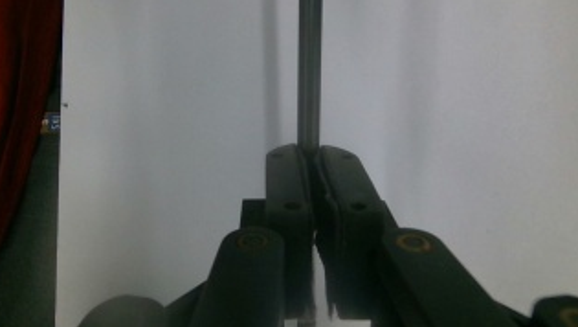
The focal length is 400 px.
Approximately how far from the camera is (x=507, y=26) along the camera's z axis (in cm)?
15.8

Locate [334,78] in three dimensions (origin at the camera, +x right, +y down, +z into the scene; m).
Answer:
(0.019, -0.035, 0.164)

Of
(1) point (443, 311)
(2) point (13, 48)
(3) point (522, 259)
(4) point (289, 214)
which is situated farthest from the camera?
(2) point (13, 48)

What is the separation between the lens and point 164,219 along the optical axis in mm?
170

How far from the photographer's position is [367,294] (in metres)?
0.077

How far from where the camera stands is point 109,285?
0.172 metres

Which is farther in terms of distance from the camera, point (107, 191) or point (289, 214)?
point (107, 191)

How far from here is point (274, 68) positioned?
0.166 metres

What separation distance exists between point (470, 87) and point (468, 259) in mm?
68

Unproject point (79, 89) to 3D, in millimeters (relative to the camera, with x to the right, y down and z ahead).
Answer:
(-92, -33, 170)

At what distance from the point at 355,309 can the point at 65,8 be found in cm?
17.4

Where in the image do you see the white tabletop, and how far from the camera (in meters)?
(481, 72), 0.160 meters

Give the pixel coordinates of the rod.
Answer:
[309,45]

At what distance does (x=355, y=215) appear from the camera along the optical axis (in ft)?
0.243

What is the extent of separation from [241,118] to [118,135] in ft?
0.179

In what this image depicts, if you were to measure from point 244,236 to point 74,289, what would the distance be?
0.138 meters

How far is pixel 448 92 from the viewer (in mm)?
161

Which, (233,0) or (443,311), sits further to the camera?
(233,0)

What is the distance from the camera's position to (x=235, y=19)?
166 millimetres
